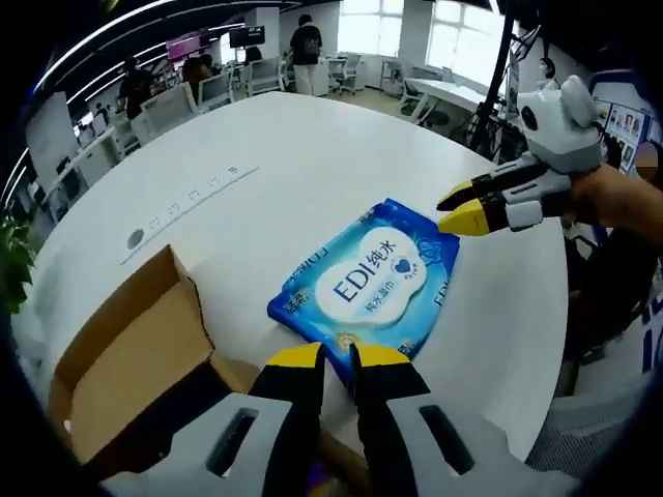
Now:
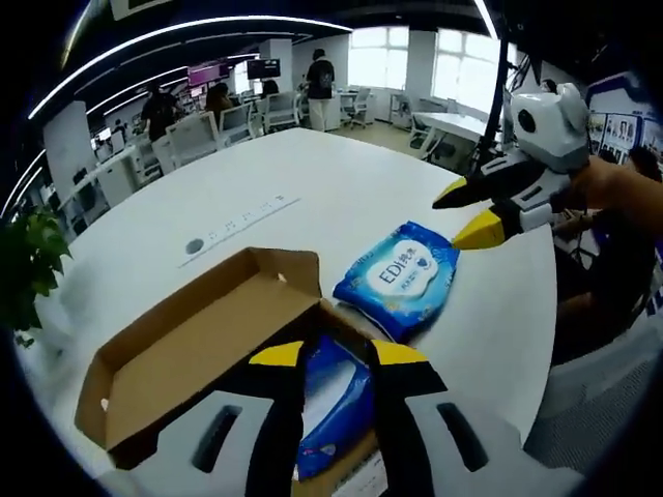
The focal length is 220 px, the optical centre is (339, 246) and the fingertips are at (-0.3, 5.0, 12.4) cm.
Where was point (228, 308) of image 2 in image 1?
[152, 324]
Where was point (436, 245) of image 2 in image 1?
[425, 237]
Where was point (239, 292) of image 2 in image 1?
[161, 305]
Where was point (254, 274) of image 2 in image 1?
[174, 284]
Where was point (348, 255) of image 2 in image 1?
[301, 247]
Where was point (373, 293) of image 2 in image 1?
[322, 318]
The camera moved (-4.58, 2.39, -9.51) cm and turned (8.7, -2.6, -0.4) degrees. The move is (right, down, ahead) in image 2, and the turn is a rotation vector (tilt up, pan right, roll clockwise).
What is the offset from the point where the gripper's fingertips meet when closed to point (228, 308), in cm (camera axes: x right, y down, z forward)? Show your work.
In image 1: (152, 324)
Lens distortion: too large to triangulate
Estimated depth ≈ 22.0 cm
Right of the camera ≈ -12.6 cm
Down from the camera ≈ 7.0 cm
Offset = (right, down, depth) − fingertips = (-12.6, 7.0, 22.0) − (-0.3, 5.0, 12.4) = (-12.3, 2.0, 9.6) cm
Between the fingers? no
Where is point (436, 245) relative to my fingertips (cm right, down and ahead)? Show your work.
In image 1: (425, 237)
Lens distortion: small
Without the rotation = (425, 237) rotated by (-8.7, 2.6, 0.4) degrees = (437, 271)
Shift in y = 271 − 245 = 26 px
Pixels from centre = 271 − 246 = 25 px
Depth = (focal length × move down − pixels from centre × move ahead) / shift = (220 × 2.39 − 25 × (-9.51)) / 26 = (525.8 − (-237.75)) / 26 = 763.55 / 26 = 29.4 cm
Right of the camera ≈ 14.0 cm
Down from the camera ≈ 0.0 cm
Offset = (right, down, depth) − fingertips = (14.0, 0.0, 29.4) − (-0.3, 5.0, 12.4) = (14.3, -5.0, 17.0) cm
Between the fingers? no
